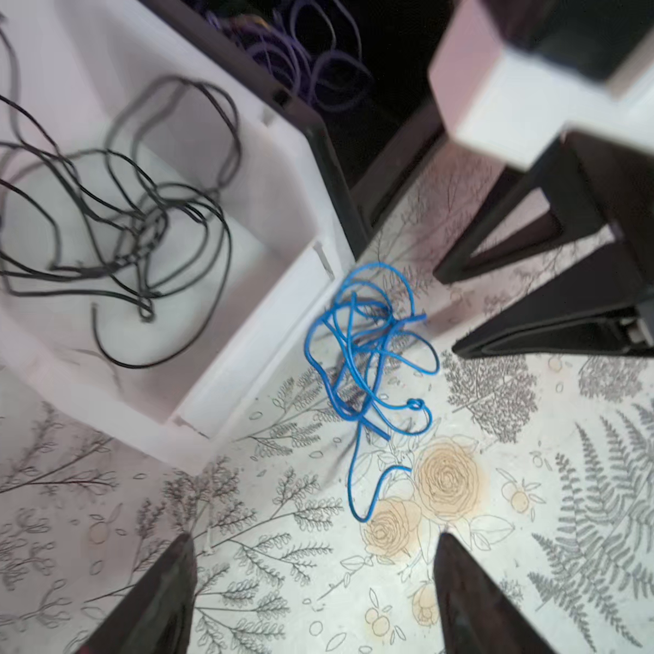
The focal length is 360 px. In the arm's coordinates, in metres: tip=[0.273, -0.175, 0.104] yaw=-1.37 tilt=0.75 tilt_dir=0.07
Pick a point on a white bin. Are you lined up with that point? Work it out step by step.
White bin: pixel (95, 48)
Going straight down, the gripper lands at: (290, 504)
Error right in the image ≈ -0.094 m
Error up in the image ≈ 0.184 m
Image right, in the arm's axes = (cos(yaw), sin(yaw)) = (cos(-1.37), sin(-1.37)) = (0.199, -0.980)
Image up, in the arm's axes = (-sin(yaw), cos(yaw)) = (0.980, 0.199)
Move = error right × image right + error up × image up = -0.094 × (0.199, -0.980) + 0.184 × (0.980, 0.199) = (0.162, 0.129) m
New position = tip + move = (0.273, -0.175) + (0.162, 0.129) = (0.435, -0.046) m
Length of the move = √(0.162² + 0.129²) = 0.207 m
Lined up (within 0.02 m)? 0.207 ≥ 0.02, so no
